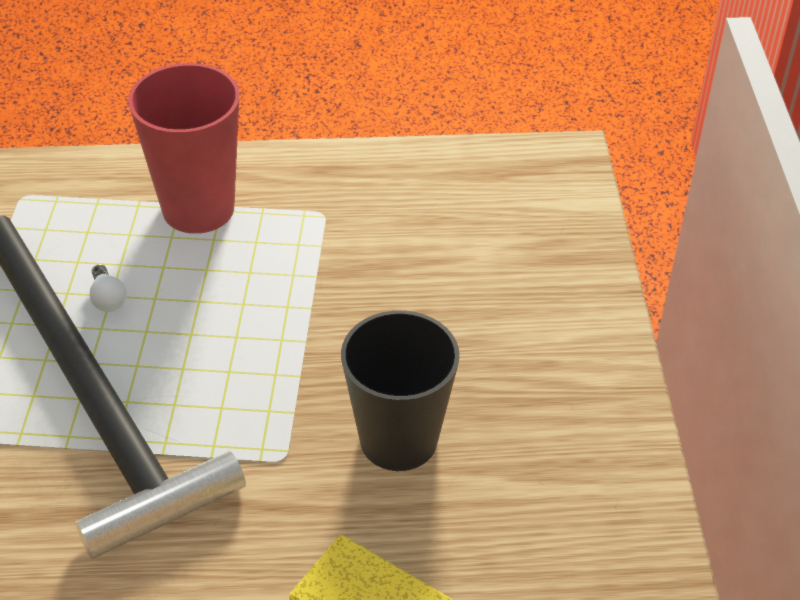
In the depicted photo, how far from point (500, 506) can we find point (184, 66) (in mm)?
419

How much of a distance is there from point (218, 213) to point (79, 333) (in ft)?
0.518

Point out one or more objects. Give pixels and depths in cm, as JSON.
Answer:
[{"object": "hammer", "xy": [111, 421], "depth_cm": 94.4}]

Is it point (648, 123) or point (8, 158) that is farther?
point (648, 123)

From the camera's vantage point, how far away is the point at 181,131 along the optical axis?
1.016 meters

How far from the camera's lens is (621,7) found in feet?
9.469

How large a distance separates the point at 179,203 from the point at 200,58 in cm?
173.3

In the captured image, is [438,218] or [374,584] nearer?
[374,584]

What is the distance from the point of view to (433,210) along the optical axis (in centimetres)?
113.2

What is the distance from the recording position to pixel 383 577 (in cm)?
85.9

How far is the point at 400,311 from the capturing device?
3.049ft

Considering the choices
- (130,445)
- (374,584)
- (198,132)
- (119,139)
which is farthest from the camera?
(119,139)

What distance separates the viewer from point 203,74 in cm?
107.5

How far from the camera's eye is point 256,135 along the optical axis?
2590mm

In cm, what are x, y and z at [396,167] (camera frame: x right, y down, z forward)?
(-0.3, -11.2, 116.8)

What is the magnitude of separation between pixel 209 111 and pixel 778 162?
1.437ft

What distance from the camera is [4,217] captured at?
3.558 ft

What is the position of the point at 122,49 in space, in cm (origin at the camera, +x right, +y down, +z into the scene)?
(-55.4, -50.0, 276.8)
